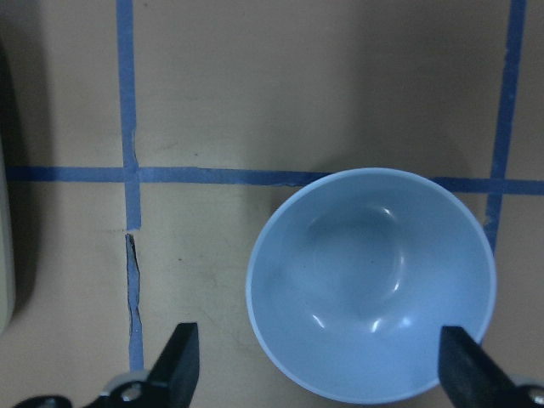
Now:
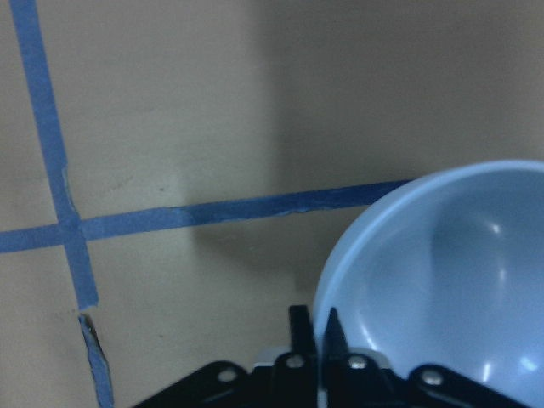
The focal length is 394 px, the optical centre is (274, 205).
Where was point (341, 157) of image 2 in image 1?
[323, 150]
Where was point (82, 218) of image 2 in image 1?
[139, 165]
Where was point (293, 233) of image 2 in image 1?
[282, 199]
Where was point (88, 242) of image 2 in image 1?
[141, 183]
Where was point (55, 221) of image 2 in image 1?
[121, 165]
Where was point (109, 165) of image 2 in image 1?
[163, 132]
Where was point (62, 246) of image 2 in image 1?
[123, 183]
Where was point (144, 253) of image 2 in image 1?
[177, 197]
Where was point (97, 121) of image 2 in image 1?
[160, 101]
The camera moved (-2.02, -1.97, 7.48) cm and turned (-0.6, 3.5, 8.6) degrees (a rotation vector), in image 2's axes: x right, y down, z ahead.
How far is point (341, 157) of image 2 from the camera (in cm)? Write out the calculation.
In image 1: (323, 150)
Lens distortion: small
Without the rotation = (323, 150) rotated by (0.6, -3.5, -8.6) degrees = (290, 141)
Parallax in x = 290 - 341 = -51 px
Pixels from centre = 290 - 274 = 16 px
Depth = (focal length * move right - pixels from centre * move ahead) / parallax = (394 * (-2.02) - 16 * 7.48) / (-51) = (-795.88 - 119.68) / (-51) = -915.56 / (-51) = 18.0 cm
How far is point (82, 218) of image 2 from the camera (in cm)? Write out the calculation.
In image 1: (139, 165)
Lens distortion: small
Without the rotation = (139, 165) rotated by (0.6, -3.5, -8.6) degrees = (107, 183)
Parallax in y = 183 - 218 = -35 px
Pixels from centre = 183 - 205 = -22 px
Depth = (focal length * move down - pixels from centre * move ahead) / parallax = (394 * (-1.97) - (-22) * 7.48) / (-35) = (-776.18 - (-164.56)) / (-35) = -611.62 / (-35) = 17.5 cm
